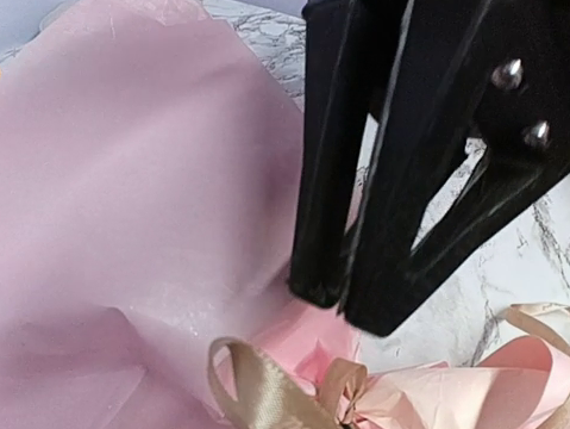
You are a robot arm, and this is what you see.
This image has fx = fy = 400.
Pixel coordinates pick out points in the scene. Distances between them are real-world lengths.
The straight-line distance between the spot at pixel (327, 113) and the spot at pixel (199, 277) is 6.2cm.
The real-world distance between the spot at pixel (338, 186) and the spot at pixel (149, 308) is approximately 6.4cm.
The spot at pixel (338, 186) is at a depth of 9.6cm.
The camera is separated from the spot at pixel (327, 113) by 9.2cm.
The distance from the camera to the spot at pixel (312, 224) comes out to 9.4cm.
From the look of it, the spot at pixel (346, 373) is 15.4cm from the camera.
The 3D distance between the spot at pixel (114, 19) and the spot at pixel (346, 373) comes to 18.0cm.
